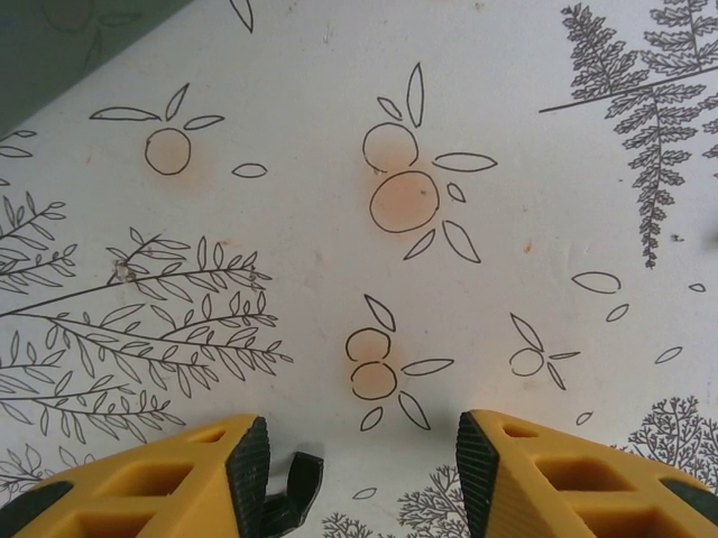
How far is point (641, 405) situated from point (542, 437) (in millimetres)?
34

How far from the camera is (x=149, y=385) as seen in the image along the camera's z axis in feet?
0.297

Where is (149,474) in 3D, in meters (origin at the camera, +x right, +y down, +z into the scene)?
(-0.033, 0.033, 0.071)

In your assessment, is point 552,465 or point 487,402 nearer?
point 552,465

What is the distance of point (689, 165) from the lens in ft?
0.261

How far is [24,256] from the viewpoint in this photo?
0.272 feet

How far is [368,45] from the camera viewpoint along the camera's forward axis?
7.4cm

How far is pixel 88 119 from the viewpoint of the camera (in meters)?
0.076

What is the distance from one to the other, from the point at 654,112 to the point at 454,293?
0.155 feet

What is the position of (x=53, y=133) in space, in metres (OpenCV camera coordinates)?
(-0.053, -0.024, 0.077)

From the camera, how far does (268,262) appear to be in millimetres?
84

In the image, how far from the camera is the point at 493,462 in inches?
2.80

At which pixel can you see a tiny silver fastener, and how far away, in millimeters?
(121, 269), 84 millimeters

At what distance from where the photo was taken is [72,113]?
7.6 centimetres

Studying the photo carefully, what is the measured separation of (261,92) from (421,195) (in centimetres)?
3.3

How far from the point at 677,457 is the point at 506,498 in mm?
60
